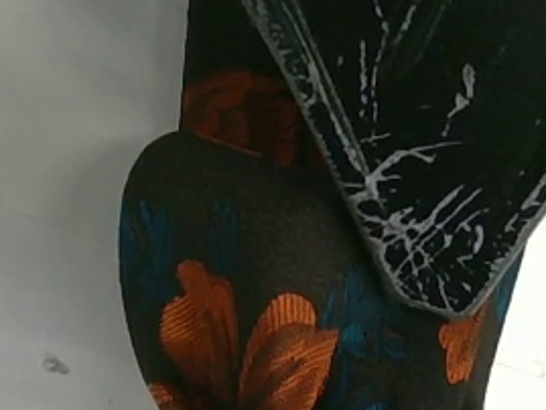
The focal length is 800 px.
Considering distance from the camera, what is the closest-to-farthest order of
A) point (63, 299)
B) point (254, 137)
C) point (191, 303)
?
point (191, 303), point (254, 137), point (63, 299)

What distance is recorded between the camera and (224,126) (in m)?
0.135

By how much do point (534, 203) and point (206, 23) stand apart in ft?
0.239

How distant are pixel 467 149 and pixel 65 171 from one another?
0.085m

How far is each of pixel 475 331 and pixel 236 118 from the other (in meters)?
0.055

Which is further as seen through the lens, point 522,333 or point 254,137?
point 522,333

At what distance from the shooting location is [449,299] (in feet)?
0.330

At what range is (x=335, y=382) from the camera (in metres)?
0.098

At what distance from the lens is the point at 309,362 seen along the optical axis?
9.8 cm

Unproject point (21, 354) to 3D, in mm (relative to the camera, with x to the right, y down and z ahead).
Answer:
(-49, 29, 156)

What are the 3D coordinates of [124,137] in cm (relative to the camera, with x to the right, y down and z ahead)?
(-2.7, -1.2, 15.1)

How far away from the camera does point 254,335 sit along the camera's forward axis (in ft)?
0.329

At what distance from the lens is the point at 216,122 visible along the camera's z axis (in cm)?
13.6

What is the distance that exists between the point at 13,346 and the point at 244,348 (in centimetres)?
7.2

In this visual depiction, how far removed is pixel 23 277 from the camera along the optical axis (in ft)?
0.505

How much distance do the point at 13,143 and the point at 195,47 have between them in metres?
0.038

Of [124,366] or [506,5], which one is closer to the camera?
[506,5]

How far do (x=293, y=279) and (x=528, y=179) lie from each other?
0.102 feet

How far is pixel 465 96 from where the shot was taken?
8.8cm

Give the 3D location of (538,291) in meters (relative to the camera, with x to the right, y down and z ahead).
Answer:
(0.053, 0.017, 0.156)

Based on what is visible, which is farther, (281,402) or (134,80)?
(134,80)

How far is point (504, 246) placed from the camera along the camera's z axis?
97mm

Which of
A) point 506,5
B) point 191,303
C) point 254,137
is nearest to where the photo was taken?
point 506,5
